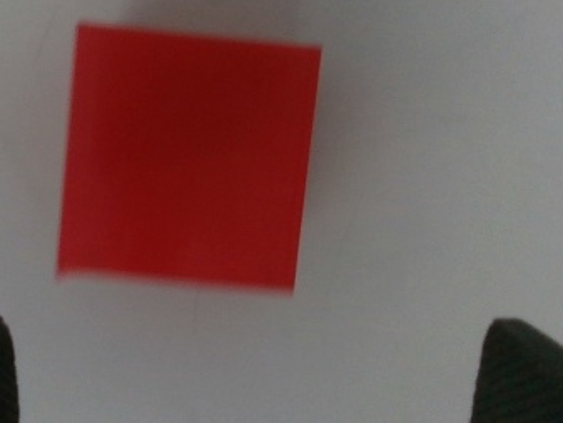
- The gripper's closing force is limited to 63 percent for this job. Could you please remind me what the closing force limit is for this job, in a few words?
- 63 percent.
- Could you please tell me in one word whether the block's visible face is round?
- Square.
- Depth check: is the surface at 468,254 in front of the surface at 283,132 from the camera's point of view? (yes/no)
- No.
- Using depth, how far is the surface at 468,254 from the red cube seen at 186,152? Tell me briefly.
- About 0.095 m apart.
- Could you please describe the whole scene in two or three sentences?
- A red, square-looking block sits on a plain, pale grey surface, and the view is slightly blurry. Dark, rounded tips, probably the gripper's fingers, reach in at the lower left and lower right edges.
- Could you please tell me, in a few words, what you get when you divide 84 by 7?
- It is 12.
- Tell me the distance from the camera to the surface at 370,422. Answer in a sentence.
- It's 0.218 m away.
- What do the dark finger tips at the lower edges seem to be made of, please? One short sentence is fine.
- They seem to be made of a dark rubber or plastic.
- Find the distance between the red cube seen at 186,152 and the camera. Tell me briefly.
- Somewhere near 0.152 m.
